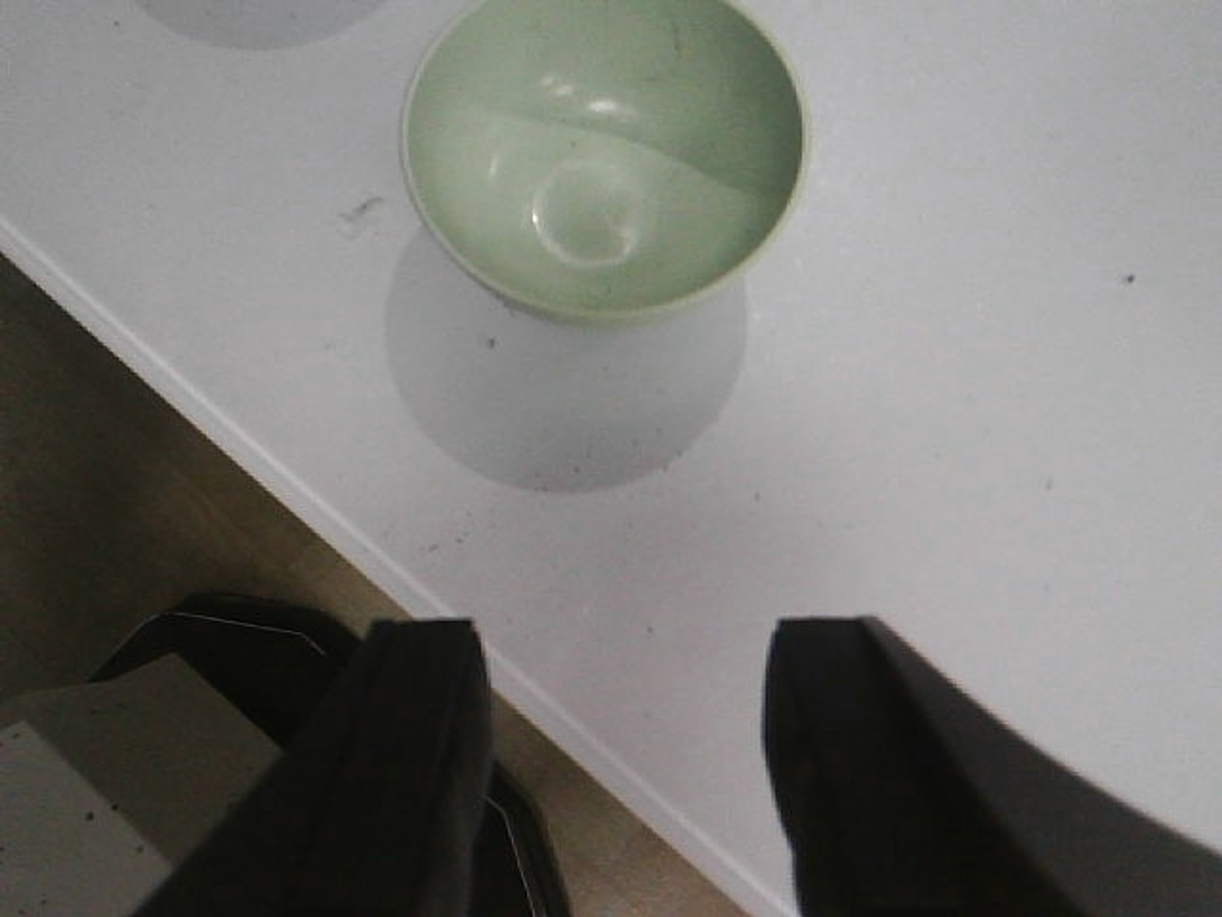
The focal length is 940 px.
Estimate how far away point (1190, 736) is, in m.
0.318
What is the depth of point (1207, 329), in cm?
35.7
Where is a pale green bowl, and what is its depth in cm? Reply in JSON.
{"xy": [604, 151], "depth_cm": 37.0}
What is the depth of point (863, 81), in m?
0.383
